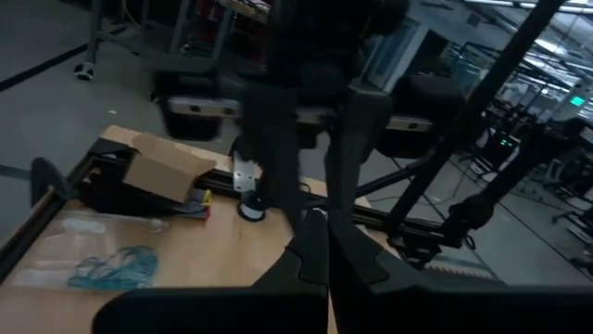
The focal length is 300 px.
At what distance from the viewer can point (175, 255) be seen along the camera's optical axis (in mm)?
494

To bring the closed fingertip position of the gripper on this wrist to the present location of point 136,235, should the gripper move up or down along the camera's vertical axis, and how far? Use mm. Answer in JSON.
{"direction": "down", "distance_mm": 90}

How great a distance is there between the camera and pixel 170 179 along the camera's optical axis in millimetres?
495

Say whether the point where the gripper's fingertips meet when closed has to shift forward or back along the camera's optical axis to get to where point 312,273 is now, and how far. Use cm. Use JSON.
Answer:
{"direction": "back", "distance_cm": 4.7}

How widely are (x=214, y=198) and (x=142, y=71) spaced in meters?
2.906

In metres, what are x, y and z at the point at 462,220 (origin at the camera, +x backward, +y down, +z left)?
(-0.893, 0.152, -0.492)

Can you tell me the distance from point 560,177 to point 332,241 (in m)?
6.379

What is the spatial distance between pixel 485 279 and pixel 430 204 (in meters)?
1.006

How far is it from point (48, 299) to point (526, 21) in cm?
91.1

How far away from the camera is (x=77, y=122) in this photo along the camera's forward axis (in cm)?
191.6

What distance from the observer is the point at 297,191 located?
0.155 metres

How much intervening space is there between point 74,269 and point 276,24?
0.434m

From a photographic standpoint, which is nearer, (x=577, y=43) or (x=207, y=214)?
(x=207, y=214)

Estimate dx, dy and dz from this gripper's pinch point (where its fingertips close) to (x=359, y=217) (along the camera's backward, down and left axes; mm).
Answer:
(-709, 111, -157)

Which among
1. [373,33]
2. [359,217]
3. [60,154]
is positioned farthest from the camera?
[60,154]

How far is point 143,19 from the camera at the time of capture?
340.9cm

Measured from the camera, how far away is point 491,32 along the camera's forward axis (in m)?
4.695

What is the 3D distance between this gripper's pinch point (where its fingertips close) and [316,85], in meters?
0.102

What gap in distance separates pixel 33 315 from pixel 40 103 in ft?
7.152

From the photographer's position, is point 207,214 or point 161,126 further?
point 161,126

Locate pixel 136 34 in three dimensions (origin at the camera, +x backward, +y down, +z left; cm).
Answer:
(-309.9, -140.5, 168.8)

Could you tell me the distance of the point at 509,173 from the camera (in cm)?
85.2

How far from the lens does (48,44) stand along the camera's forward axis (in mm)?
2676

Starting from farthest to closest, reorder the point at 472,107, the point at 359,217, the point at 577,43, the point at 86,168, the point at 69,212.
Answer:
the point at 577,43 > the point at 359,217 > the point at 472,107 > the point at 86,168 > the point at 69,212

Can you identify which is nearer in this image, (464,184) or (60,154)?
(60,154)

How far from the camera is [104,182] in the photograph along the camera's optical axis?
1.781 ft

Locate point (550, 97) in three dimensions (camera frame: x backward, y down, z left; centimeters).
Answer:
(-442.4, -107.0, -376.5)
